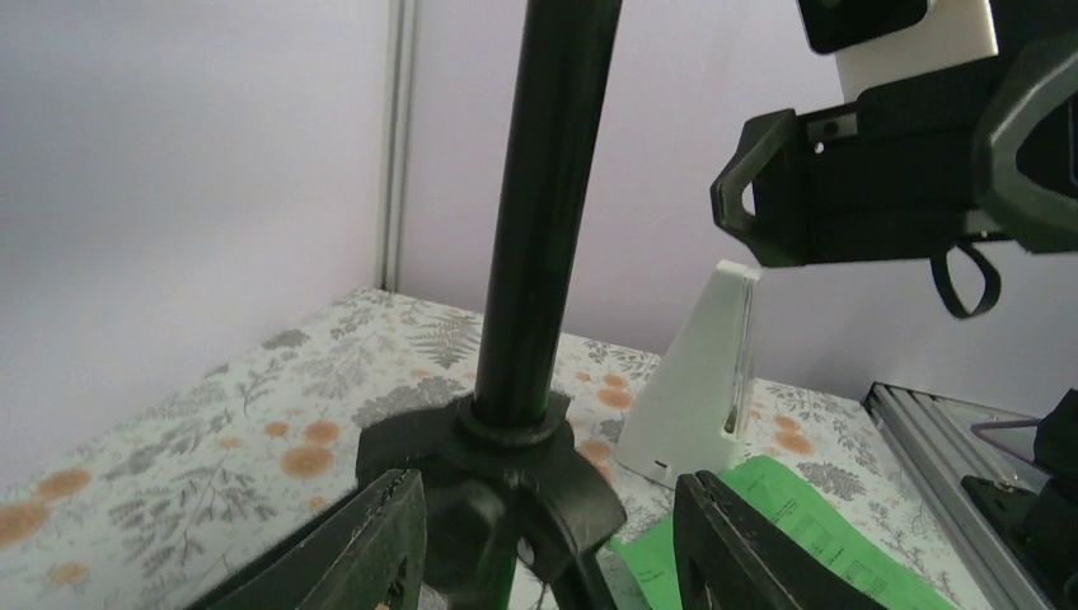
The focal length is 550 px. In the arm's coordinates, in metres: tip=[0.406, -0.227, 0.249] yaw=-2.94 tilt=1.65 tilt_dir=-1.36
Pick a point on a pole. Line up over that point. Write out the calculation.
Pole: pixel (567, 47)
Going straight down, the gripper lands: below the picture
Error right in the picture ~ -0.006 m
Error up in the picture ~ 0.048 m
Picture right, in the arm's axes = (cos(yaw), sin(yaw)) = (cos(-2.94), sin(-2.94)) = (-0.980, -0.200)
Picture up, in the arm's axes = (-sin(yaw), cos(yaw)) = (0.200, -0.980)
Move = error right * picture right + error up * picture up = -0.006 * (-0.980, -0.200) + 0.048 * (0.200, -0.980) = (0.015, -0.046) m
Target = tip + move = (0.406, -0.227) + (0.015, -0.046) = (0.421, -0.273) m
Distance to move = sqrt(0.015**2 + (-0.046)**2) = 0.048 m
Lined up before moving (within 0.02 m)? 0.048 >= 0.02, so no
